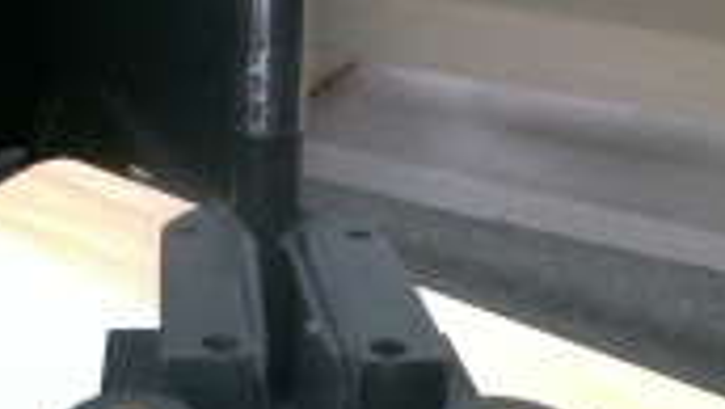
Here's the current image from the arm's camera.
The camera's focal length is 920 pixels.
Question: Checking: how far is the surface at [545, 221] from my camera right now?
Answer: 163.2 centimeters, roughly.

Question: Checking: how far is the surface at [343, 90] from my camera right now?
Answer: 210.2 centimeters, roughly.

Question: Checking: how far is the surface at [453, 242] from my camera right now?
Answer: 160.8 centimeters, roughly.

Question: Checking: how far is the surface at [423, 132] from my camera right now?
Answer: 192.2 centimeters, roughly.

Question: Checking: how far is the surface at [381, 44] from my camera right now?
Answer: 160.2 centimeters, roughly.

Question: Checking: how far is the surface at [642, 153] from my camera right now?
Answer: 179.0 centimeters, roughly.

